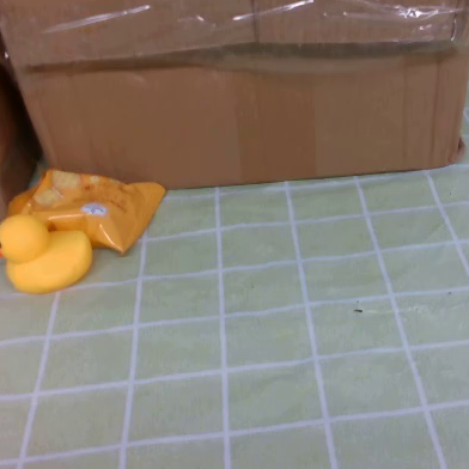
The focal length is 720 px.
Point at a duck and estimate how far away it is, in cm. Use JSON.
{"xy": [47, 261], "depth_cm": 43.6}
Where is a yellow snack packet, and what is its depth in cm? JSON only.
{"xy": [113, 211], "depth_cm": 46.7}
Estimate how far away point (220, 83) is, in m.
0.461
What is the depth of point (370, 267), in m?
0.442
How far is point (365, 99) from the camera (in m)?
0.474
